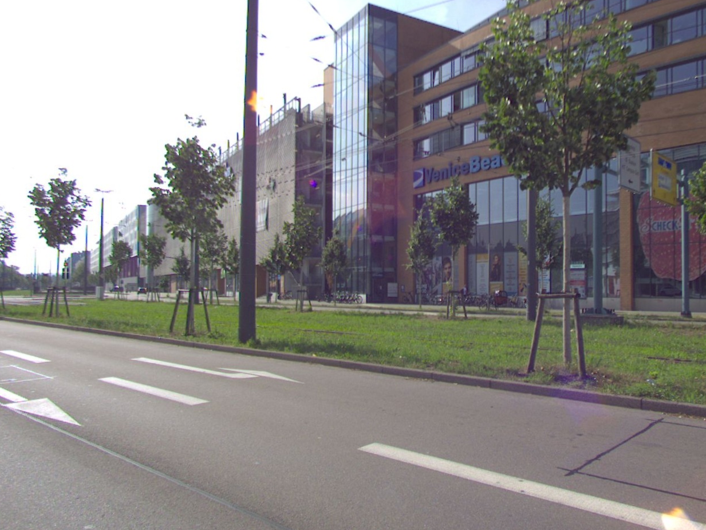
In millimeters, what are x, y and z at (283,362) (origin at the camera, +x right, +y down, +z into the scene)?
(-1247, 1750, 10674)

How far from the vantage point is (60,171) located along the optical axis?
83.1ft

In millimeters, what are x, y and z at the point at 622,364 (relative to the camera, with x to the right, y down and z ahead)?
(4958, 1783, 10077)

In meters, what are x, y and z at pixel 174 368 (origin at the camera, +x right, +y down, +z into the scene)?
(-3.12, 1.78, 10.42)

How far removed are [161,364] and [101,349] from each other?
368cm

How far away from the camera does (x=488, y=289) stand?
47.1 meters

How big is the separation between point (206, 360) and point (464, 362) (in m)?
4.99

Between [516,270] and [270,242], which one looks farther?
[270,242]

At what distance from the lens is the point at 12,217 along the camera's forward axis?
34539 millimetres

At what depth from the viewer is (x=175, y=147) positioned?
1653cm

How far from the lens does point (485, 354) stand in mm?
12224

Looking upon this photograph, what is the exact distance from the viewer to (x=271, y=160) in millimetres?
78451

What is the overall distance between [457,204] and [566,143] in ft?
55.0

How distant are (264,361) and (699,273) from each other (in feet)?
107

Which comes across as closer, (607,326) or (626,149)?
(626,149)

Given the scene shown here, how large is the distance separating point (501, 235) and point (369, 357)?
37.2 m

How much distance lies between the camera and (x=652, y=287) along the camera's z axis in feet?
118

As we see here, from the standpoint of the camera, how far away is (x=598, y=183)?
8007 millimetres

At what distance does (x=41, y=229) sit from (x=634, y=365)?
2437 cm

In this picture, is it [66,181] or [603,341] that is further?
[66,181]

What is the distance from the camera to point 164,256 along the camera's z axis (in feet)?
167

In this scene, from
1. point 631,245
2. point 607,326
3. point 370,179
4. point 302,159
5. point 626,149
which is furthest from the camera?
point 302,159

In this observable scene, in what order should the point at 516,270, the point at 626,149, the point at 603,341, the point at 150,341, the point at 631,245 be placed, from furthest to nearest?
the point at 516,270, the point at 631,245, the point at 603,341, the point at 150,341, the point at 626,149
